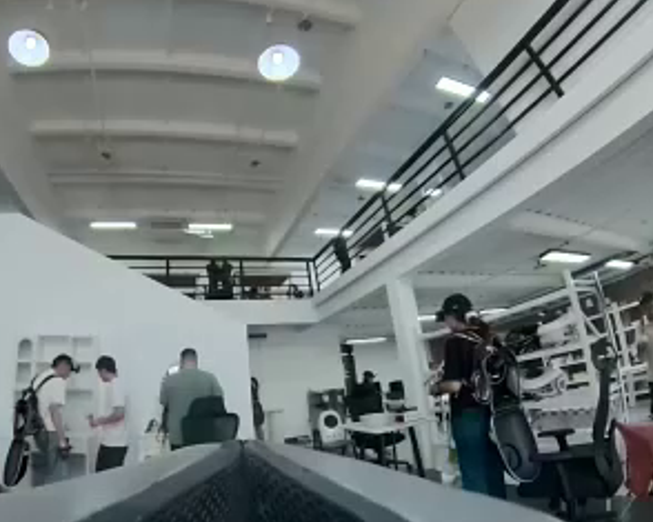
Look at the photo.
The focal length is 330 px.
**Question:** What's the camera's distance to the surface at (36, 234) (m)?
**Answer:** The depth is 3.26 m.

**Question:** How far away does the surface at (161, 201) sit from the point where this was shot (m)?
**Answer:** Estimated at 7.34 m.

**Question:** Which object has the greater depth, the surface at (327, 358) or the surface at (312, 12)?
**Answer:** the surface at (327, 358)

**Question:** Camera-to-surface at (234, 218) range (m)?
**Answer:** Approximately 8.49 m.

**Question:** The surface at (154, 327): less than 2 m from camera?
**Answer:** Nope

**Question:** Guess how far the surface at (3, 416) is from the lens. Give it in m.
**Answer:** Around 2.32 m.

